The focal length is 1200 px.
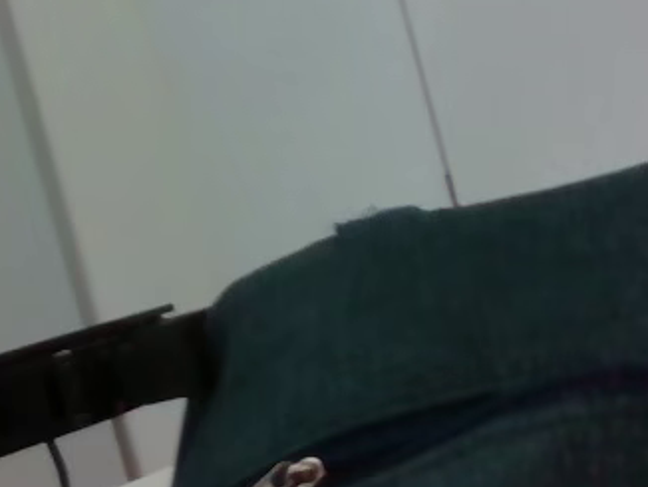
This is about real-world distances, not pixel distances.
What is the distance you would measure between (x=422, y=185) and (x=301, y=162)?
13.2cm

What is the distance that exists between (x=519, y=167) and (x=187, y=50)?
0.362 meters

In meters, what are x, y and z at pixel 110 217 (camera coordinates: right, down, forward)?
(-0.215, -0.026, 1.198)

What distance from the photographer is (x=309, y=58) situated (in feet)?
2.703

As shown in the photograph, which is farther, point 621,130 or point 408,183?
point 408,183

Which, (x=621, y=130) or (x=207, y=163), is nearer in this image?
(x=621, y=130)

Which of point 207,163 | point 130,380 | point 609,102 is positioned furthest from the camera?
point 207,163

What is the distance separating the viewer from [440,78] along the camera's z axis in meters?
0.722

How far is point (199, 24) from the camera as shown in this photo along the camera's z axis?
0.930m

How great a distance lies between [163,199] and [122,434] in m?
0.382

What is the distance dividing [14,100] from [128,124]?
10.01 inches

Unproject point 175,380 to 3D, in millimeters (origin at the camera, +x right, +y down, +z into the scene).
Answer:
(-41, 38, 333)

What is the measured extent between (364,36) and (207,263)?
33.9 cm

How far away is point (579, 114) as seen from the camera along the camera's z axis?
644 millimetres

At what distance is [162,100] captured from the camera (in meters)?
1.022

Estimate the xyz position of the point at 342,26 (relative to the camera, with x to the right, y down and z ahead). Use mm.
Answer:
(12, -141, 781)

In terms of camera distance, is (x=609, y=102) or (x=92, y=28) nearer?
(x=609, y=102)

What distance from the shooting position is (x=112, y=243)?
1214 mm

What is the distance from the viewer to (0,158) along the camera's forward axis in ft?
4.222

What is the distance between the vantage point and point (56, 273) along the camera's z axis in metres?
1.314

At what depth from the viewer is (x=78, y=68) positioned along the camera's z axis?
45.49 inches

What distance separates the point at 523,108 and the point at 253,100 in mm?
278

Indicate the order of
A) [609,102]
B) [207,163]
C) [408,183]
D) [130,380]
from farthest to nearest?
[207,163] > [408,183] > [609,102] > [130,380]
